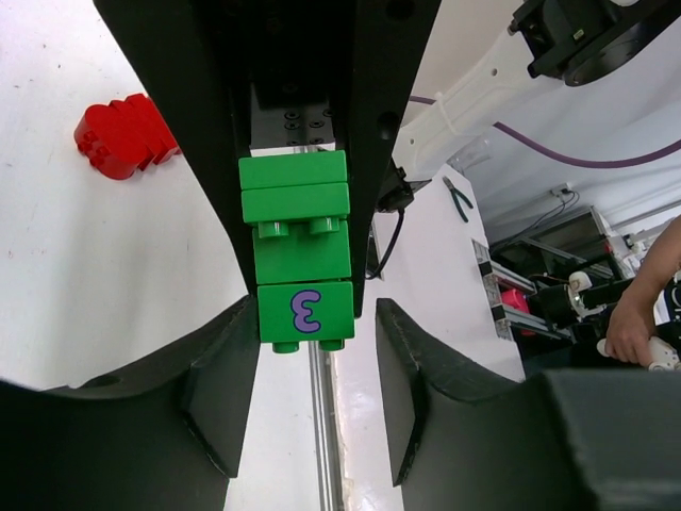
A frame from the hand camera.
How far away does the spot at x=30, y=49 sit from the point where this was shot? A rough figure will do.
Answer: Roughly 15 inches from the viewpoint.
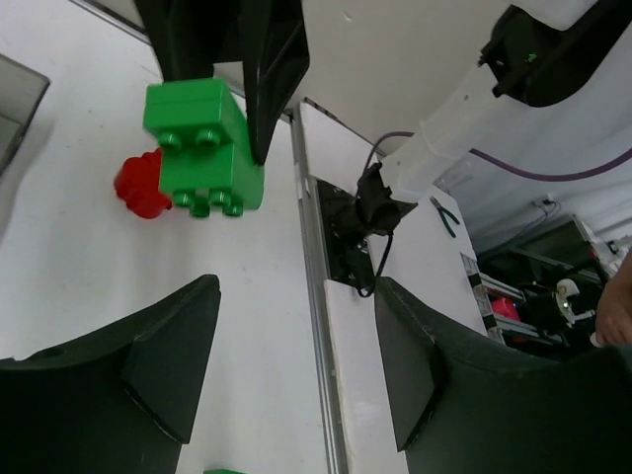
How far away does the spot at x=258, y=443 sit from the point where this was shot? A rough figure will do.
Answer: Roughly 16 inches from the viewpoint.
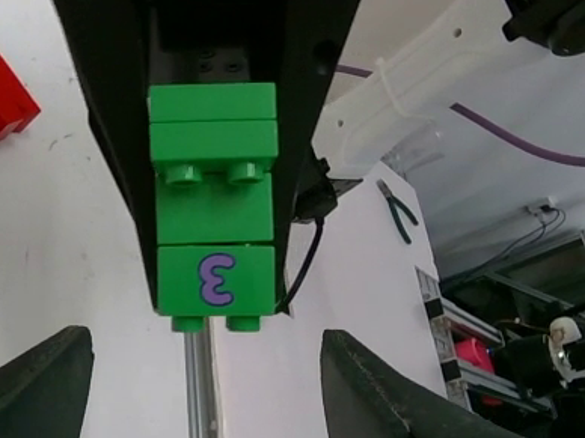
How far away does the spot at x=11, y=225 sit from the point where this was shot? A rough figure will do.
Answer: Roughly 17 inches from the viewpoint.
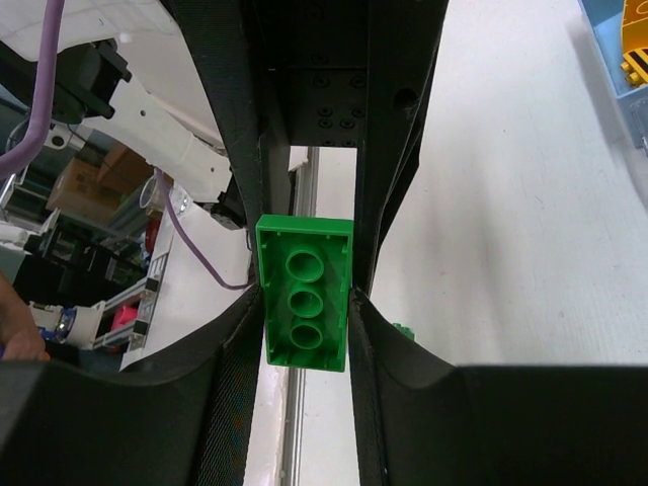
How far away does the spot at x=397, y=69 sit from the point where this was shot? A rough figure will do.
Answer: Roughly 5 inches from the viewpoint.
